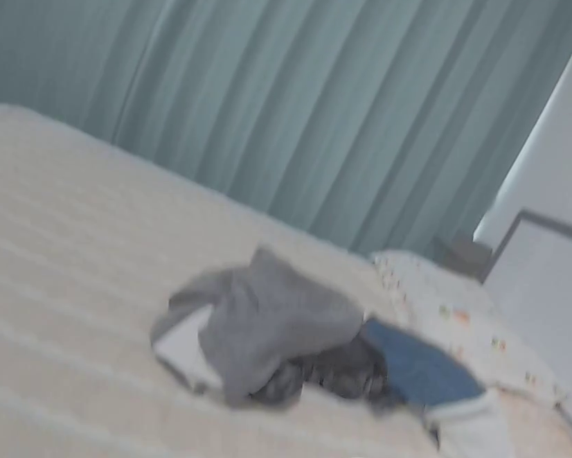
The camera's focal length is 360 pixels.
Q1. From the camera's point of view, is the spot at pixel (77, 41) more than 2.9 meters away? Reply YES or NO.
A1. NO.

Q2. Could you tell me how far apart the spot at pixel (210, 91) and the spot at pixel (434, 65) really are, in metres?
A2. Roughly 0.96 meters.

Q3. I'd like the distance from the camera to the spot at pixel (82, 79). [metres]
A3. Roughly 1.58 meters.

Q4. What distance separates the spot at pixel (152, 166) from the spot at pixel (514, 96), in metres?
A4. Roughly 1.54 meters.

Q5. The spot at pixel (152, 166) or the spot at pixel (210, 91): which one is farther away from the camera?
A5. The spot at pixel (210, 91).

